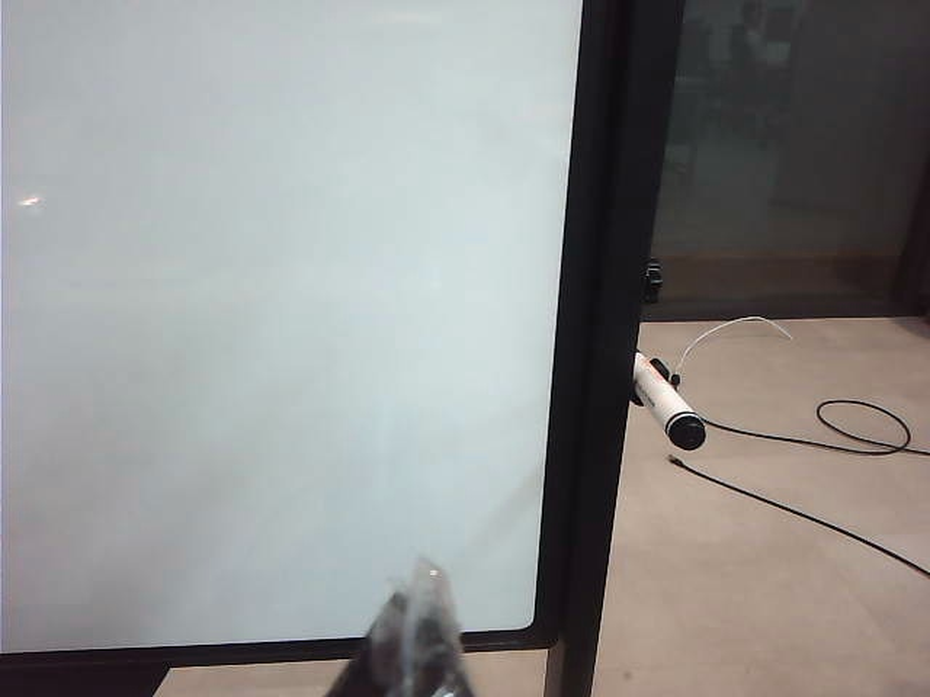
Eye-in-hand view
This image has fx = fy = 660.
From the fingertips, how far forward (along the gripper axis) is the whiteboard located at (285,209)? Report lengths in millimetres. The whiteboard located at (285,209) is 207 mm ahead.
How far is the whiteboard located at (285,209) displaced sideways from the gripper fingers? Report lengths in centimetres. That's 7.5 cm to the left.
